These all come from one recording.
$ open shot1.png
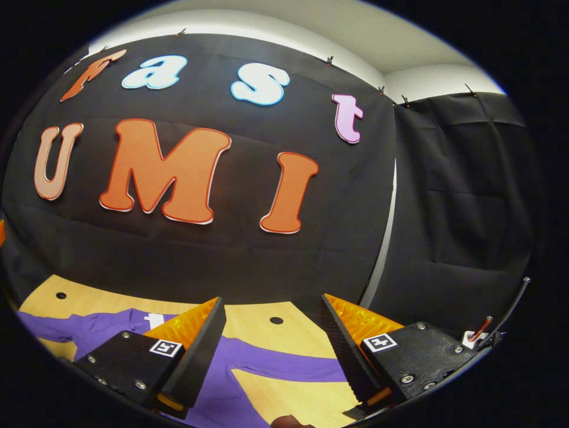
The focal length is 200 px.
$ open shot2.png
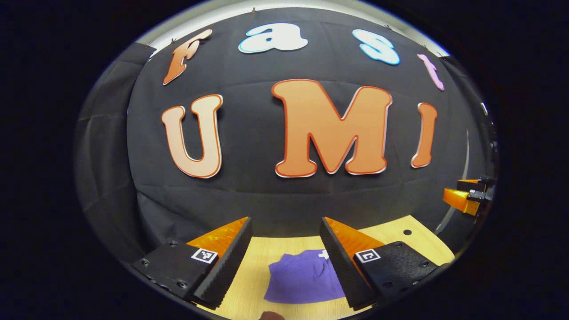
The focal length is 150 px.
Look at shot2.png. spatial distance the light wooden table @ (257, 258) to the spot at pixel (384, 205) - 58 cm.
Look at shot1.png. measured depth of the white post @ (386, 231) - 90 cm.
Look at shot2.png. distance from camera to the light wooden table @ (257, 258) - 49 cm.
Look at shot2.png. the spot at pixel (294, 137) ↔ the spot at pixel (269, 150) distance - 7 cm.
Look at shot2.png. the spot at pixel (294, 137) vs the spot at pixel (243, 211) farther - The spot at pixel (243, 211).
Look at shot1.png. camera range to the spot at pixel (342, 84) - 64 cm.
